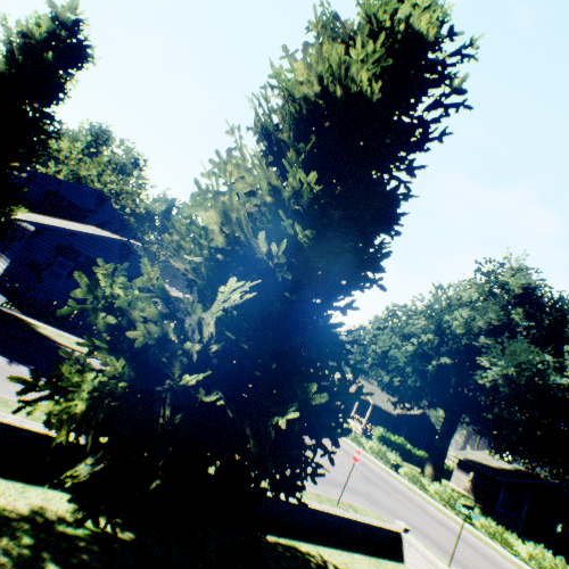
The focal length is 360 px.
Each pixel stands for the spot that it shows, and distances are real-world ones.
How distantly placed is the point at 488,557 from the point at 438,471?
49.6 feet

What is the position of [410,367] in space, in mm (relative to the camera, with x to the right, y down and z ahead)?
(11946, 7692, 34409)

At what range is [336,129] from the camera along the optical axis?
27.9 ft

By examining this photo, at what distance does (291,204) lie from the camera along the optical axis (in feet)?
25.6

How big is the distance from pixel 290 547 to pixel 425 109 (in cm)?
1227

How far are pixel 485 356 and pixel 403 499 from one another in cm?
1495

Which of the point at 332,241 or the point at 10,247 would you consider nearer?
the point at 332,241

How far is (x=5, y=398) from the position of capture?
10.3 meters

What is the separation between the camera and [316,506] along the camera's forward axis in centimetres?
1204

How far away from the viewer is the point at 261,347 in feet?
27.1

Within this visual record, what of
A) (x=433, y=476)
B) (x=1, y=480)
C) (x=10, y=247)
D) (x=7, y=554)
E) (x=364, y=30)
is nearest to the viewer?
(x=7, y=554)

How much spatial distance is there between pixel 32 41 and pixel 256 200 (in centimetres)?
1876

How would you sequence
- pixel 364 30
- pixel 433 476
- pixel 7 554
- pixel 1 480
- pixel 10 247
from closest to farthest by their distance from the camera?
pixel 7 554
pixel 1 480
pixel 364 30
pixel 10 247
pixel 433 476

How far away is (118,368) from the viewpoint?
255 inches

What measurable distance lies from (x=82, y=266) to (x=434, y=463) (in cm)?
3504

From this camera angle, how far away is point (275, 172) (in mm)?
10084

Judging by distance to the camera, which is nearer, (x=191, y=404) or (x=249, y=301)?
(x=191, y=404)

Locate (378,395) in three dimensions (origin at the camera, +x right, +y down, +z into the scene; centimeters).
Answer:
(1351, 1567, 5242)

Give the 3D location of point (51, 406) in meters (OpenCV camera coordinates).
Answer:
(-3.75, 1.96, 6.19)

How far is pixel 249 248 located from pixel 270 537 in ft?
26.3

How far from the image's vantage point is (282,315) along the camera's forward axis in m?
7.94

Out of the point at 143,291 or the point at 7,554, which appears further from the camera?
the point at 143,291

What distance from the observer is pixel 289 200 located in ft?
25.9
